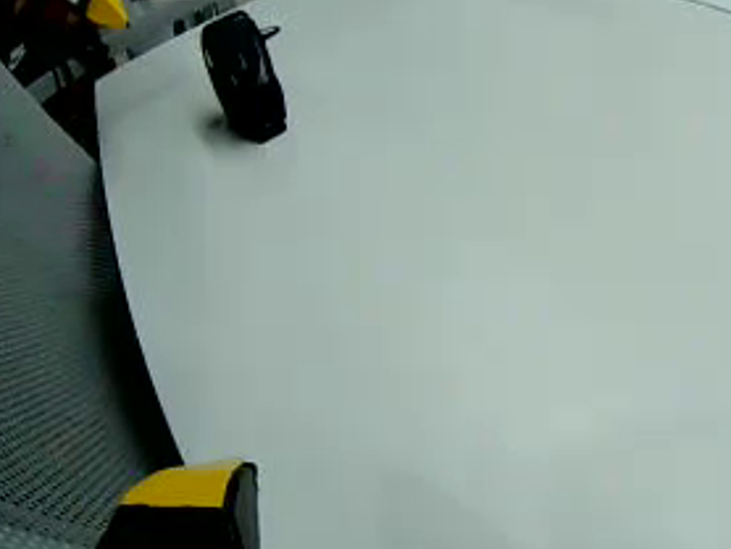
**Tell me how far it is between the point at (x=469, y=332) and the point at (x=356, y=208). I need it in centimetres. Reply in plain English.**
The point at (x=469, y=332) and the point at (x=356, y=208) are 11.8 centimetres apart.

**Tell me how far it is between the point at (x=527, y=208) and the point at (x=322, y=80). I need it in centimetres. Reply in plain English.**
The point at (x=527, y=208) and the point at (x=322, y=80) are 26.2 centimetres apart.

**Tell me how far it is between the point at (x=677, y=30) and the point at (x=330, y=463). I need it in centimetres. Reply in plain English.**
The point at (x=677, y=30) and the point at (x=330, y=463) are 46.7 centimetres apart.

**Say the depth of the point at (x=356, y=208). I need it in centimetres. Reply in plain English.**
The point at (x=356, y=208) is at a depth of 33.4 centimetres.

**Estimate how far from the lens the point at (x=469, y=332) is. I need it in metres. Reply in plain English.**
The distance between the lens and the point at (x=469, y=332) is 0.251 metres.

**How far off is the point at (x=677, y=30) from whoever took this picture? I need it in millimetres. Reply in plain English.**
The camera is separated from the point at (x=677, y=30) by 419 millimetres.

